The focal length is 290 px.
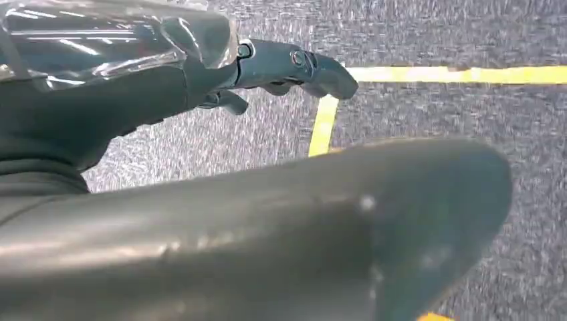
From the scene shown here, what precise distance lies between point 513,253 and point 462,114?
0.706 ft

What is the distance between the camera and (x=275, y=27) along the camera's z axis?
577 mm

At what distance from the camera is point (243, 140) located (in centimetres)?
58.0

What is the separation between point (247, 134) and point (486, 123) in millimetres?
405

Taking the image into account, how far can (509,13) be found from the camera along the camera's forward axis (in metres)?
0.438

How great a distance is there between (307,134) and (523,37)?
1.177ft

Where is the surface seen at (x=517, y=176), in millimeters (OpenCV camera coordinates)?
(342, 20, 417)

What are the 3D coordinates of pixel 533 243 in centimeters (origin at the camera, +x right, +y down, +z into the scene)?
(35.4, 11.5, 40.5)

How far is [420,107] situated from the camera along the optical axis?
0.471 meters

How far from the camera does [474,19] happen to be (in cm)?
45.4

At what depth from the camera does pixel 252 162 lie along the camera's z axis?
0.570 metres

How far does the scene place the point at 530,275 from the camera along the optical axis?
1.325 ft

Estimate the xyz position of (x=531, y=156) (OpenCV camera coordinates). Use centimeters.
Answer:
(35.9, -0.8, 41.4)

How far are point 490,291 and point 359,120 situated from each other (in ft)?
1.058

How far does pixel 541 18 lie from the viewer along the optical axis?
42.4 cm

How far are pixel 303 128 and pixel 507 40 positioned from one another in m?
0.343

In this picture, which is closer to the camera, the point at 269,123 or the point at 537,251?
the point at 537,251

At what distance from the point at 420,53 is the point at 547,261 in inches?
13.95

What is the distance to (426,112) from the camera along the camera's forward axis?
468 millimetres

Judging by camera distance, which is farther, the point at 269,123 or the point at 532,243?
the point at 269,123
